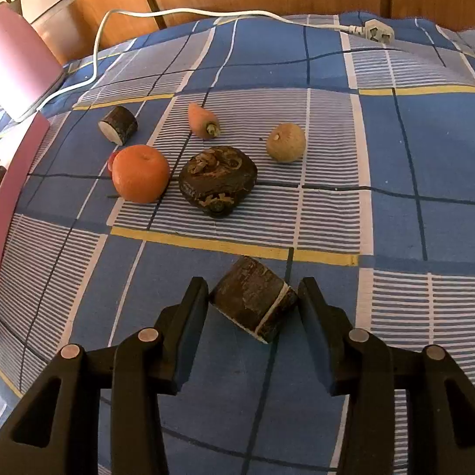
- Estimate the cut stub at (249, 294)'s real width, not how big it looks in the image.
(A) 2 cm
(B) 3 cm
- (B) 3 cm
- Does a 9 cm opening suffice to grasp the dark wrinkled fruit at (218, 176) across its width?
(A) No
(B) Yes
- (B) Yes
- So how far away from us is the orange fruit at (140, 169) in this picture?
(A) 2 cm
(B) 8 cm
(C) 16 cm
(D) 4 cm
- (C) 16 cm
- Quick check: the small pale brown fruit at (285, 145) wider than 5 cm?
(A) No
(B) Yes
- (A) No
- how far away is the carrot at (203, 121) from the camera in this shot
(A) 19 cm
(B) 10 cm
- (A) 19 cm
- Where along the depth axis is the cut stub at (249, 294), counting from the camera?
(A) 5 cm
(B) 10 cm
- (B) 10 cm
